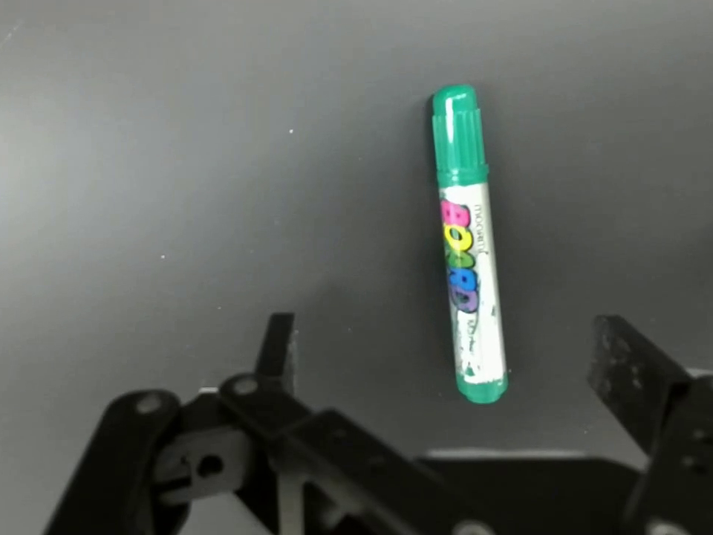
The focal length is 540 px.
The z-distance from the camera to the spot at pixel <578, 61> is 19.4 centimeters.
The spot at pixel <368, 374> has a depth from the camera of 22.8 centimeters.
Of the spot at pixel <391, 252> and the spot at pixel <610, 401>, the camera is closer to the spot at pixel <610, 401>.
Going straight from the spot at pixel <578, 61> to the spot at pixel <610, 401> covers 11.8 centimeters.
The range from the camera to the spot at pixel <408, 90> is 19.6 centimeters.
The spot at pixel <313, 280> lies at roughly 21.6 centimeters from the camera.
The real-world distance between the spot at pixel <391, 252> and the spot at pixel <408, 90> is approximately 6.0 centimeters.
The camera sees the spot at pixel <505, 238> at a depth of 21.2 centimeters.
